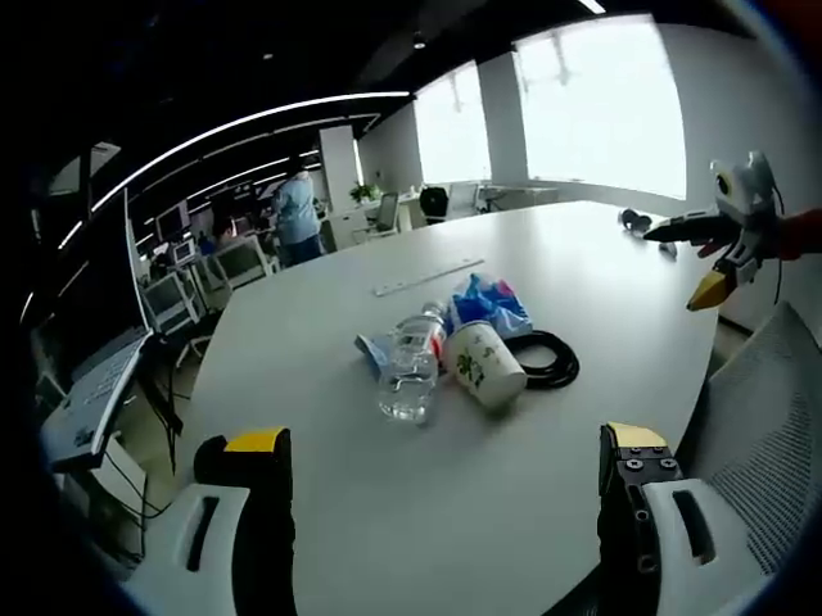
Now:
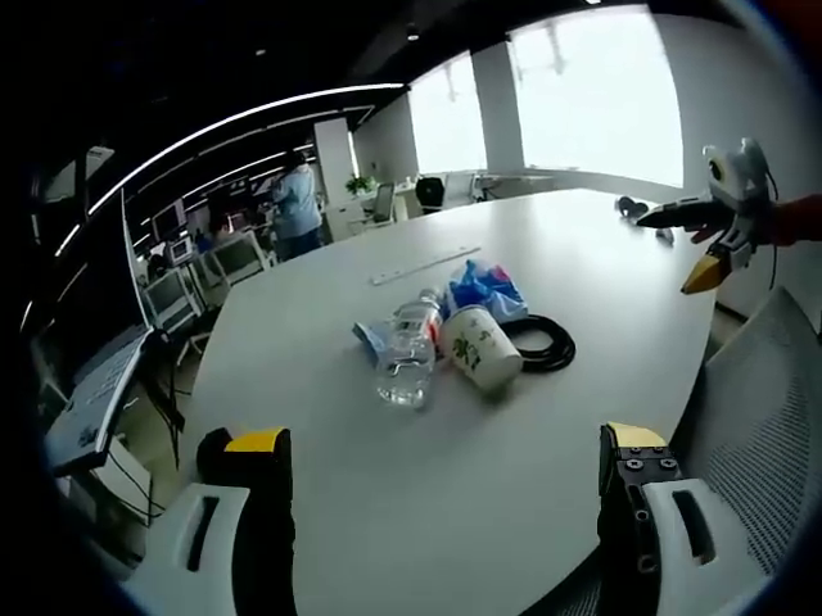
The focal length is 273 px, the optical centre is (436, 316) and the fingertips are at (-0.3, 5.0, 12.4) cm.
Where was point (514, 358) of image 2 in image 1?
[518, 375]
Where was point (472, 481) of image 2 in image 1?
[474, 499]
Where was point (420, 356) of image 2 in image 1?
[423, 371]
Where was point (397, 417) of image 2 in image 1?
[400, 431]
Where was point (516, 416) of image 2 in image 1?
[520, 433]
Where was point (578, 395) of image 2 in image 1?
[582, 410]
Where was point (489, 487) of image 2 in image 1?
[492, 504]
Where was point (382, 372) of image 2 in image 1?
[384, 387]
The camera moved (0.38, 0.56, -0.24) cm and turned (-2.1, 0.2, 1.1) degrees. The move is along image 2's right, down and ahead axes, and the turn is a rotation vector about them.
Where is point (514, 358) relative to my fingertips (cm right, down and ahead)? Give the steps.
In image 1: (518, 375)
Lens distortion: small
Without the rotation = (518, 375) rotated by (2.1, -0.2, -1.1) degrees = (517, 363)
Parallax in y = 363 - 358 = 5 px, too small to triangulate
Estimated depth ≈ 25.9 cm
Right of the camera ≈ 7.7 cm
Down from the camera ≈ 4.2 cm
Offset = (right, down, depth) - fingertips = (7.7, 4.2, 25.9) - (-0.3, 5.0, 12.4) = (8.0, -0.8, 13.5) cm
Is that point where the fingertips would close? no
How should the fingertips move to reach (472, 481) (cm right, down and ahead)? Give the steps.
In image 1: (474, 499)
Lens distortion: too large to triangulate
Estimated depth ≈ 19.9 cm
Right of the camera ≈ 3.0 cm
Down from the camera ≈ 14.1 cm
Offset = (right, down, depth) - fingertips = (3.0, 14.1, 19.9) - (-0.3, 5.0, 12.4) = (3.3, 9.1, 7.5) cm
Is that point where the fingertips would close? no
